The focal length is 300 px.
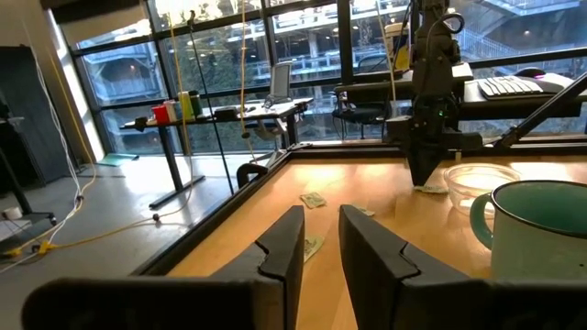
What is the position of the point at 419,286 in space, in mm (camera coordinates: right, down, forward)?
(22, 21, 54)

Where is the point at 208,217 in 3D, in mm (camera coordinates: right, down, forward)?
(-155, 87, 524)

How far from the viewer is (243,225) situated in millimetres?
517

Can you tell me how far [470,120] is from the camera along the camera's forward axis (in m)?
0.913

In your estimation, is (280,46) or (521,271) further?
(280,46)

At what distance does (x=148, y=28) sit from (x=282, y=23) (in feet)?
5.418

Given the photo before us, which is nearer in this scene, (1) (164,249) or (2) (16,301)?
(1) (164,249)

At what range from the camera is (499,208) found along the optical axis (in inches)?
10.98

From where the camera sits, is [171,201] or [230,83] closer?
[171,201]

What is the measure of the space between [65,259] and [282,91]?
6.734ft

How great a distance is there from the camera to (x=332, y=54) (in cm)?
305.3

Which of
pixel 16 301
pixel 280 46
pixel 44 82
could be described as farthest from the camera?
pixel 44 82

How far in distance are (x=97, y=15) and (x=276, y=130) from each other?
2.951 m

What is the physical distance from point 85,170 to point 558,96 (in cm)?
482.7

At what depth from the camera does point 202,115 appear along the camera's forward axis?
219.4 cm

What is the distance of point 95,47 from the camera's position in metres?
3.708

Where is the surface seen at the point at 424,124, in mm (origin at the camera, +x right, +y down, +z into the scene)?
(222, -77, 514)

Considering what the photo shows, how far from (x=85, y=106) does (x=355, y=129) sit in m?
3.574

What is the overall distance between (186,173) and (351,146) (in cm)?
291.1

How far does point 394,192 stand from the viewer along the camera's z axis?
22.39 inches

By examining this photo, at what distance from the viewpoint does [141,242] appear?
2.194 metres

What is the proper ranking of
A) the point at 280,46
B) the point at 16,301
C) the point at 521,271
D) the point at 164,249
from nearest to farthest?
the point at 521,271, the point at 164,249, the point at 16,301, the point at 280,46

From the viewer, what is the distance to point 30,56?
344.7cm
